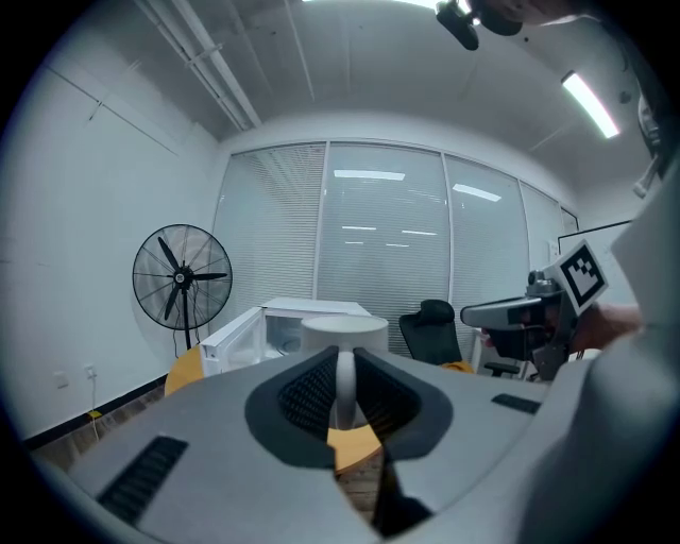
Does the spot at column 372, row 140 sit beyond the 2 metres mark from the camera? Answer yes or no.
No.

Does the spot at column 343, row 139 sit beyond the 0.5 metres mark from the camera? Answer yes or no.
Yes.

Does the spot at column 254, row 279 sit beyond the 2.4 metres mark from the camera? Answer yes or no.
No.

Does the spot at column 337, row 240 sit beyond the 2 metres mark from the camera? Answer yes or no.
No.

